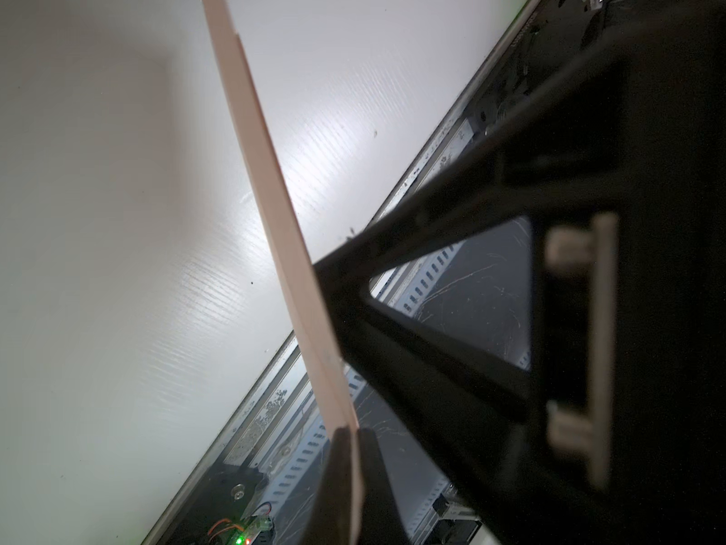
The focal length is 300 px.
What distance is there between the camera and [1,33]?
14.0 cm

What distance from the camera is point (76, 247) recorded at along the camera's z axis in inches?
7.20

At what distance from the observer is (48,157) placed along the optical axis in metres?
0.163

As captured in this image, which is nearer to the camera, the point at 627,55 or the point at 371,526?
the point at 627,55

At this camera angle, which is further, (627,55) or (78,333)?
(78,333)

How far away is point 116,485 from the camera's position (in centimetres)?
24.9

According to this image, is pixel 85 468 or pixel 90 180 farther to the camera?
pixel 85 468

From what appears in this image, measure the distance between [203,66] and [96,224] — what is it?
0.375ft

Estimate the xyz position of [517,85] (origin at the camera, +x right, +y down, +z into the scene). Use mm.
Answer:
(163, -185, 325)

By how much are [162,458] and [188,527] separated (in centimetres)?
8.8

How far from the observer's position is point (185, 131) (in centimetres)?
19.2

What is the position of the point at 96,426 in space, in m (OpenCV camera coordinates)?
(-0.203, 0.110, 0.226)

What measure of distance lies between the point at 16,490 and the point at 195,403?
120 millimetres

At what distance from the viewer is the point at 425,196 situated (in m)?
0.075

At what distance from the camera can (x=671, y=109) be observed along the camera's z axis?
0.123 ft

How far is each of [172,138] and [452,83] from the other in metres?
0.248

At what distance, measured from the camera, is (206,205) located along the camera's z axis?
0.704 ft

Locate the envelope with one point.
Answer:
(268,189)
